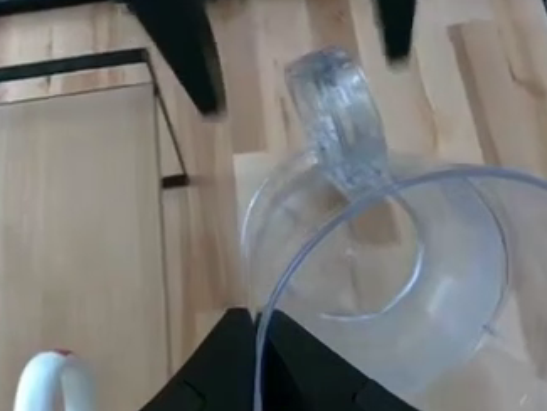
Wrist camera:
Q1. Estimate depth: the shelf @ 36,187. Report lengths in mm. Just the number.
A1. 334

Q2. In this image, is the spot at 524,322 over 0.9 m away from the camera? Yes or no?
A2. no

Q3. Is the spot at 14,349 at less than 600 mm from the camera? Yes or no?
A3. yes

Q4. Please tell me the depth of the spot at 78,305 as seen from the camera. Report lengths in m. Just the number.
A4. 0.303

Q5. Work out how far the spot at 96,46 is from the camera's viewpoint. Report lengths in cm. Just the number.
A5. 54.9

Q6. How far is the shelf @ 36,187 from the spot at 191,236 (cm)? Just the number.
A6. 16.7

